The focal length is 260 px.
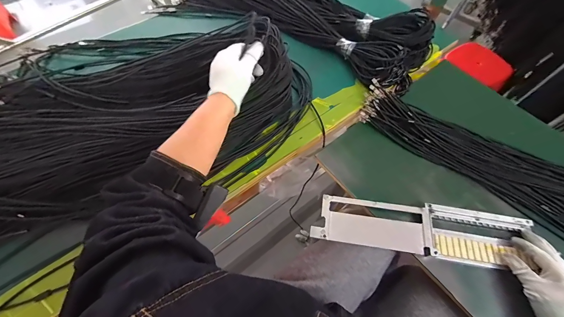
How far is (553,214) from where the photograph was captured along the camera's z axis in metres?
0.509

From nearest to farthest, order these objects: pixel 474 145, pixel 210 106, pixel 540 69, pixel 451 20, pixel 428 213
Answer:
1. pixel 210 106
2. pixel 428 213
3. pixel 474 145
4. pixel 540 69
5. pixel 451 20

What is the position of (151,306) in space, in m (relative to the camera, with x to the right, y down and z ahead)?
(-0.095, 0.107, 0.187)

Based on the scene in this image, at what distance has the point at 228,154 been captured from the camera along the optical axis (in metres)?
0.532

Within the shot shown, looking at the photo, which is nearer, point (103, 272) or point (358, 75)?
point (103, 272)

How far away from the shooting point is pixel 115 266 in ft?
0.778

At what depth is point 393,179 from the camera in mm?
554

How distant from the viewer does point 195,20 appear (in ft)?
2.369

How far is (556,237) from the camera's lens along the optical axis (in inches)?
19.44

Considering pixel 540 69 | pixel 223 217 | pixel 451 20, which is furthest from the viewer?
pixel 451 20

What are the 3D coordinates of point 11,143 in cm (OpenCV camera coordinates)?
(-46.9, -2.5, 44.9)

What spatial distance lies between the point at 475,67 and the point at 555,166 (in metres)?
0.872

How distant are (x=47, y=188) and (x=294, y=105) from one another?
491 mm

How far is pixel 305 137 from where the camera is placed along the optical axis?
575 mm

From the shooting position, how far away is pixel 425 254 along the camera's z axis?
462 mm

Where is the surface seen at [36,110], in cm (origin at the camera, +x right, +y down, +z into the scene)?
(-46.2, -9.0, 48.7)

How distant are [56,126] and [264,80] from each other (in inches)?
15.29

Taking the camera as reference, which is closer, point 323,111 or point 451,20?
point 323,111

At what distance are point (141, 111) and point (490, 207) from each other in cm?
70.9

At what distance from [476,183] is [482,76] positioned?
3.238 ft

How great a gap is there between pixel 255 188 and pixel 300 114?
358 mm

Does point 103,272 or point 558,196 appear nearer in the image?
point 103,272

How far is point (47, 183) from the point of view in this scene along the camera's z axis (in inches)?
17.61
